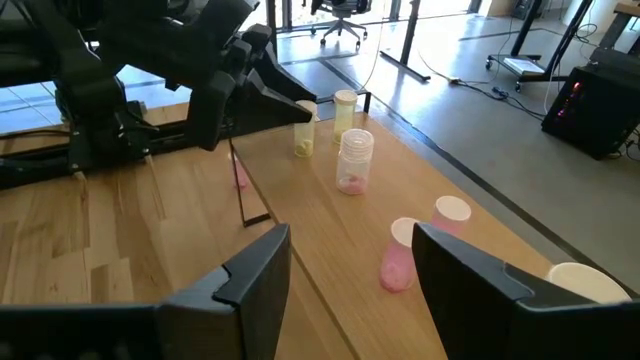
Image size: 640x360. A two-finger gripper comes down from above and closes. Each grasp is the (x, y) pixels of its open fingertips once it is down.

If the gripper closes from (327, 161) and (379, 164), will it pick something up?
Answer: Yes

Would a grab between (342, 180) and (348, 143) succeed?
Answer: Yes

